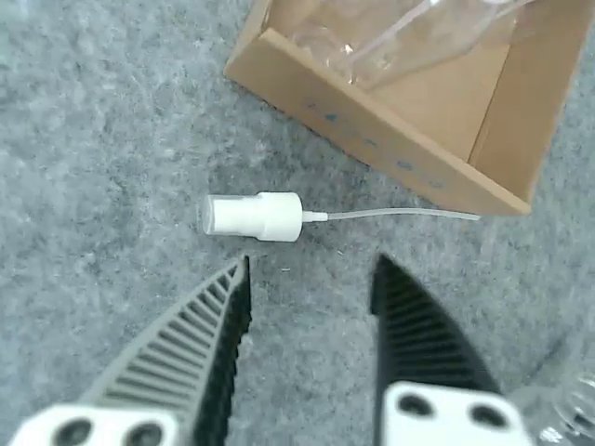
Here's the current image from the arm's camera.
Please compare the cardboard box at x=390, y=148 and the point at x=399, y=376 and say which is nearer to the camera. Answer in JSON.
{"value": "point at x=399, y=376"}

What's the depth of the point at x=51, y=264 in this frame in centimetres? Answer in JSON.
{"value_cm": 16.7}

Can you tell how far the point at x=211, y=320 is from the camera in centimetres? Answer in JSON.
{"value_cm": 10.5}

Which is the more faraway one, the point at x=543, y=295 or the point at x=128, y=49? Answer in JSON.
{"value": "point at x=543, y=295"}

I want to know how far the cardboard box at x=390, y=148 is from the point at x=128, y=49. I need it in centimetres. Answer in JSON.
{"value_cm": 11.5}

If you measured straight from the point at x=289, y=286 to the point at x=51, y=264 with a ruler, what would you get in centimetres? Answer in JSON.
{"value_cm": 10.0}

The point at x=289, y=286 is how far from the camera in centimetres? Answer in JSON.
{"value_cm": 19.9}

